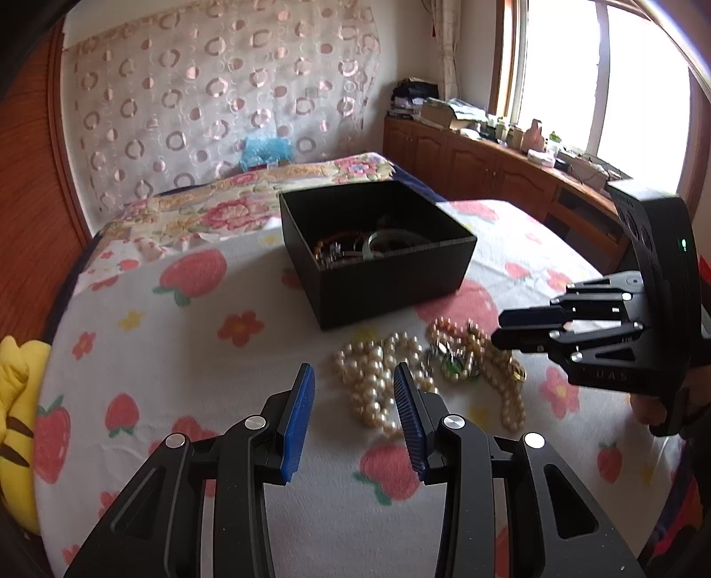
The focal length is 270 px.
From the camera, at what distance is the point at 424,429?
75 mm

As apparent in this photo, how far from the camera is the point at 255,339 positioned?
0.185m

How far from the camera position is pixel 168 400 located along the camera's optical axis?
142mm

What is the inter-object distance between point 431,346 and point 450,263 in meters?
0.064

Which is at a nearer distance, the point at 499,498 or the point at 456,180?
the point at 499,498

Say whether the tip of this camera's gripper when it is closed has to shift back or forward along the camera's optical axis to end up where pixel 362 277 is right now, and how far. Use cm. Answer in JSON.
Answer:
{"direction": "forward", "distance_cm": 3.9}

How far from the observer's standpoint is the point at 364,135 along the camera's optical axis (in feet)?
6.250

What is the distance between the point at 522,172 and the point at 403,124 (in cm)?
106.1

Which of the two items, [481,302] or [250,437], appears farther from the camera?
[481,302]

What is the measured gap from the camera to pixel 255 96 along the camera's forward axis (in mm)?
1394

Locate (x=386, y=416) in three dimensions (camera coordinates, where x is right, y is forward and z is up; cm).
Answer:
(1.8, 14.7, -6.6)

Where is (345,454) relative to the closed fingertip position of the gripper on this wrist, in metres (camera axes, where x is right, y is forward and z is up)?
(-0.005, 0.002, -0.048)

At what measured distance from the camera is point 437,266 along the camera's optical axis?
19.2 centimetres

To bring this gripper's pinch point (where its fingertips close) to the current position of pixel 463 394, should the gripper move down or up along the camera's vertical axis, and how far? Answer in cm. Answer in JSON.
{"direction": "down", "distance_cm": 2.5}

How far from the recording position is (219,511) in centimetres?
4.1

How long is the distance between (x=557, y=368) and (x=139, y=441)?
31.0cm

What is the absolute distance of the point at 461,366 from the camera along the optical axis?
170 mm

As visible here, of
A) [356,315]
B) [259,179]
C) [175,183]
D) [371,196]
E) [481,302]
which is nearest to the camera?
[356,315]

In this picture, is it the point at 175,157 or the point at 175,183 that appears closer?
the point at 175,157

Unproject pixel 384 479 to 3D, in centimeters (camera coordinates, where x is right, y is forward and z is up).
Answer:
(1.6, 12.3, -9.3)

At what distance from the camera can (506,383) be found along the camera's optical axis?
163mm

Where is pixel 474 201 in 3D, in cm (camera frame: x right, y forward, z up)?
(19.2, 38.9, 16.2)

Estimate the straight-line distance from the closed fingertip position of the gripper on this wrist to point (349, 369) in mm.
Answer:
30

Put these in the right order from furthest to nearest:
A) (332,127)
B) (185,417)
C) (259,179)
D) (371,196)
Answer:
(332,127) > (259,179) > (371,196) > (185,417)

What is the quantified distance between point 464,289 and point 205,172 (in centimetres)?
200.3

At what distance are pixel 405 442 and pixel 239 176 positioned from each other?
1.360 metres

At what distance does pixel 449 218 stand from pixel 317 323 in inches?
5.45
